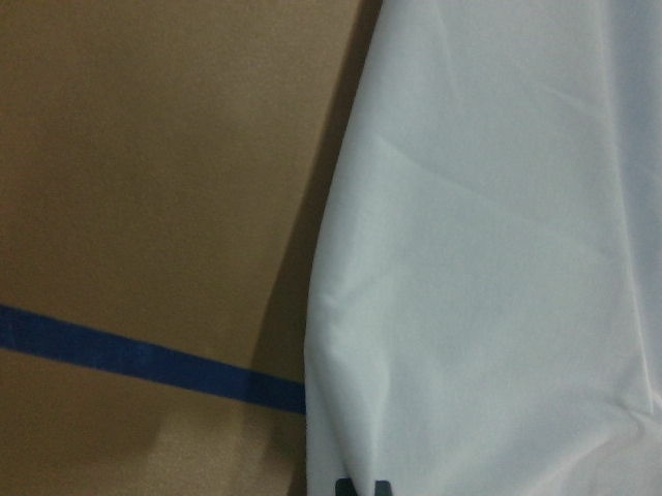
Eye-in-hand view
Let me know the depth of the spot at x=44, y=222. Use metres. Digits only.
0.117
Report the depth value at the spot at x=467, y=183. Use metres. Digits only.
0.193
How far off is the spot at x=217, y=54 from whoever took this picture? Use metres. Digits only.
0.134
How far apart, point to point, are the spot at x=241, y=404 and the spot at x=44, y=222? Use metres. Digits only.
0.079
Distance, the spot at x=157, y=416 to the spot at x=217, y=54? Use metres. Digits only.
0.105
